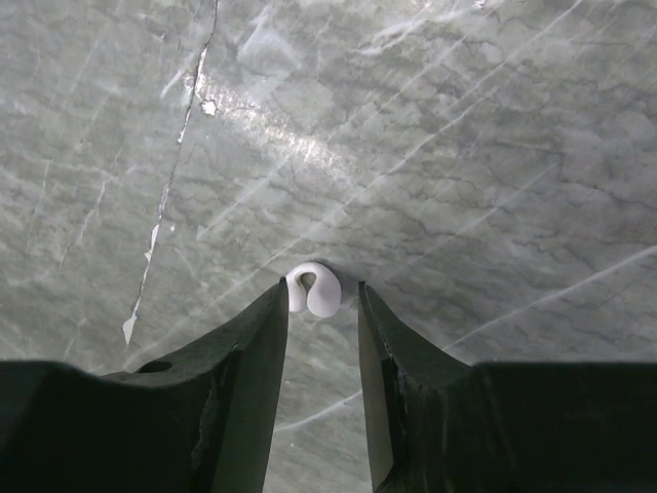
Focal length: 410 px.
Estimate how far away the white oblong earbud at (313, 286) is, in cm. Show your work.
Physical size ≈ 2.1 cm
Opposite edges: (313, 262), (313, 312)
Size in the image = 312 - 262 = 50 px
Depth = focal length · physical size / size in the image = 410 · 2.1 / 50 = 17.2 cm
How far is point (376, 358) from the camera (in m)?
0.083
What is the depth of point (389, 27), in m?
0.133
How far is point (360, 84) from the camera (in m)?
0.142
